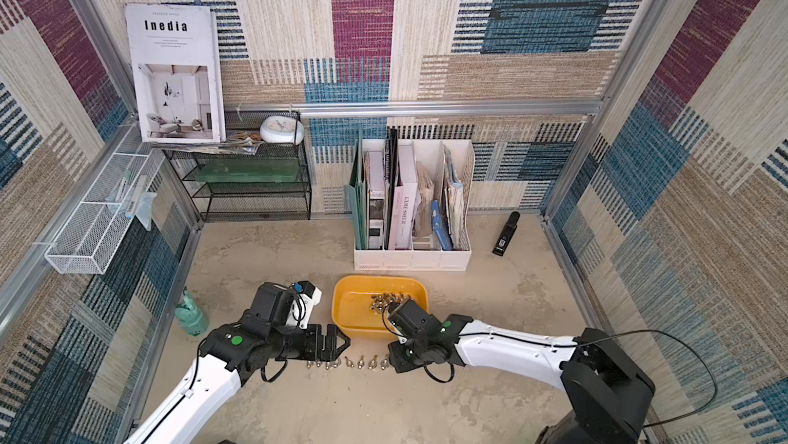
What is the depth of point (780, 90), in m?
0.57
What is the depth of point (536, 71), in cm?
90.9
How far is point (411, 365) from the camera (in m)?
0.79
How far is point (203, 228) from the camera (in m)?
1.21
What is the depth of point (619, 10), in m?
0.81
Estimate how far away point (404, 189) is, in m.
0.92
